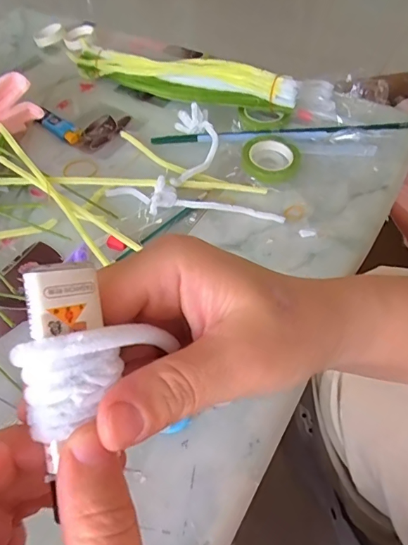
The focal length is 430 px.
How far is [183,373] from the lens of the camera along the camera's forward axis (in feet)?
0.46

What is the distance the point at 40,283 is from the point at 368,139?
1.532ft

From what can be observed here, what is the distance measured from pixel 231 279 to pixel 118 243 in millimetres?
276

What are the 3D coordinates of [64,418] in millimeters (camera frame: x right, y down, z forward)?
(-42, 43, 129)

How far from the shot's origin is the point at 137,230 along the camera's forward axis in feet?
1.44

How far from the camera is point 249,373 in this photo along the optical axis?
0.15m

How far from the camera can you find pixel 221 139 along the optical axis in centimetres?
50.5

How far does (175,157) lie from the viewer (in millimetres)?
513

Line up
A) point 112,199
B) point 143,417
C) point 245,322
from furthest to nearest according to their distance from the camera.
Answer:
point 112,199 > point 245,322 > point 143,417

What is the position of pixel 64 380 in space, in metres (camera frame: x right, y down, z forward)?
(-0.042, 0.032, 0.130)

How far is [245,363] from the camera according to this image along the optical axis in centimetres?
14.6

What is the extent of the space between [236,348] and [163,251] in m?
0.04

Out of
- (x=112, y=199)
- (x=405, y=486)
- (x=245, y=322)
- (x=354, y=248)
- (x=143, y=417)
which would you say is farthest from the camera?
(x=112, y=199)

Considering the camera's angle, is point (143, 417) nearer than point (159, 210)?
Yes

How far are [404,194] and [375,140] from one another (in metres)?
0.30

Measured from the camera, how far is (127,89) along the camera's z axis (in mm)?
599

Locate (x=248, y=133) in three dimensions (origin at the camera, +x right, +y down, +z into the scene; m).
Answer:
(0.052, -0.161, 0.505)

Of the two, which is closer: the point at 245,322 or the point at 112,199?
the point at 245,322

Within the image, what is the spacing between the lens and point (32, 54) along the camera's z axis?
677 millimetres

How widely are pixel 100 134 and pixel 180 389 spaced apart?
473 millimetres

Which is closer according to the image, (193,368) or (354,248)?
(193,368)

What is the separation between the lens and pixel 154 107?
0.57 metres

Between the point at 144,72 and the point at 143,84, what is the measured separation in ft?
0.06
